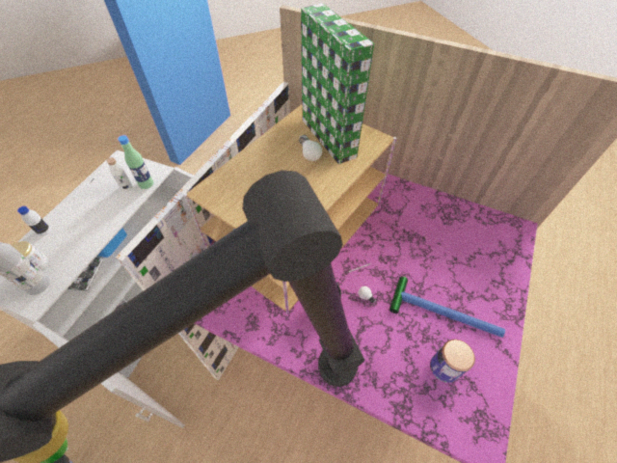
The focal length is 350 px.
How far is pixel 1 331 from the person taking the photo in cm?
178.8

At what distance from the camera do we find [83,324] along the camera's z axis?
1.374 meters

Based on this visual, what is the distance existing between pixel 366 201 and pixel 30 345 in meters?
1.789

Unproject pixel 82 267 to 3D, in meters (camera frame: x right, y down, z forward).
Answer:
(-0.772, 0.123, 1.207)

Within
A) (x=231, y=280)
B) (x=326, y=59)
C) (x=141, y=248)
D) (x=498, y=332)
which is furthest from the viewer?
(x=498, y=332)

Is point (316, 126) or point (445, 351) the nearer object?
point (445, 351)

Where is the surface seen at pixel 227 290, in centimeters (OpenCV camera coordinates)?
(-8.0, 5.8, 34.6)

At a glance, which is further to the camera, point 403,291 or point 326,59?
point 403,291

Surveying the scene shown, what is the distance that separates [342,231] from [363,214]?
0.102 meters

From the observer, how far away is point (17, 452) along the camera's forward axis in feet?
1.305

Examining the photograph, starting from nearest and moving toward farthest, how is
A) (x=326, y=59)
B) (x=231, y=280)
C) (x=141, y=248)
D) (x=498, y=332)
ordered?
(x=231, y=280) → (x=326, y=59) → (x=141, y=248) → (x=498, y=332)

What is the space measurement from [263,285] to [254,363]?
0.831m

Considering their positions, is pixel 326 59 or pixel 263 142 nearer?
pixel 326 59

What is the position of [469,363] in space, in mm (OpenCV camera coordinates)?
(366, 299, 802)

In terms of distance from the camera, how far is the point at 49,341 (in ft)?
5.764

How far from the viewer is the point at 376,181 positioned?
42.72 inches

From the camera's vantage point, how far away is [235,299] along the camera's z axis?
1.012 m

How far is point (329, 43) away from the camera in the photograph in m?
0.744

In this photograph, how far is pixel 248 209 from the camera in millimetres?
350

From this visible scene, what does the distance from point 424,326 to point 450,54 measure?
28.45 inches

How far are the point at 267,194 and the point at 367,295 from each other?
2.353ft

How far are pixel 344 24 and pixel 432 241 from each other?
68.7 centimetres

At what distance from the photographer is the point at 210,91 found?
8.226 feet
